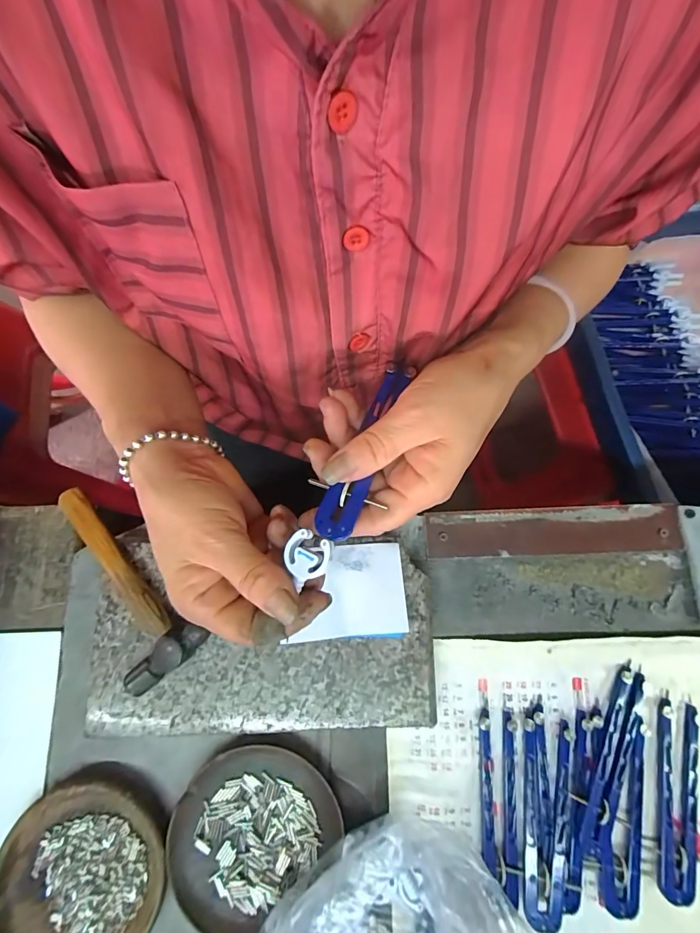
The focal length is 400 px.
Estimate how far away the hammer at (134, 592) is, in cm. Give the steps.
Edges: (58, 499), (194, 654)
Actual size parallel to the image plane ≈ 14.9 cm
Apparent size = √((194 − 58)² + (654 − 499)²) = 206 px
Distance from the camera = focal length × actual size / apparent size = 400 × 14.9 / 206 = 28.9 cm
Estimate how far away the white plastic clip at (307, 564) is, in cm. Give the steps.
Edges: (299, 529), (299, 592)
Actual size parallel to the image plane ≈ 3.3 cm
Apparent size = 592 − 529 = 63 px
Distance from the camera = focal length × actual size / apparent size = 400 × 3.3 / 63 = 21.0 cm
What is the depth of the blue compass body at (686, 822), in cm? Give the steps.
Edges: (684, 703), (684, 906)
Actual size parallel to the image plane ≈ 14.1 cm
Apparent size = 906 − 703 = 203 px
Distance from the camera = focal length × actual size / apparent size = 400 × 14.1 / 203 = 27.8 cm
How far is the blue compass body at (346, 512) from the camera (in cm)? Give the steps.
Edges: (402, 367), (326, 539)
Actual size parallel to the image plane ≈ 11.1 cm
Apparent size = √((402 − 326)² + (539 − 367)²) = 188 px
Distance from the camera = focal length × actual size / apparent size = 400 × 11.1 / 188 = 23.6 cm
